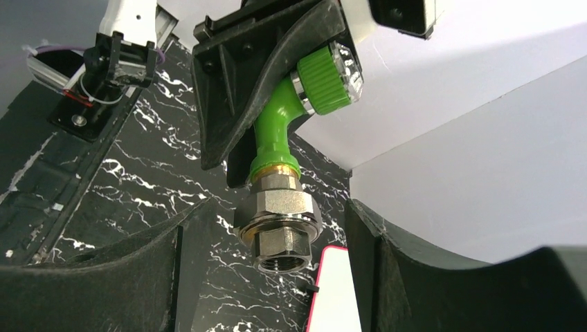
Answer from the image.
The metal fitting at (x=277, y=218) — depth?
Approx. 12.7 cm
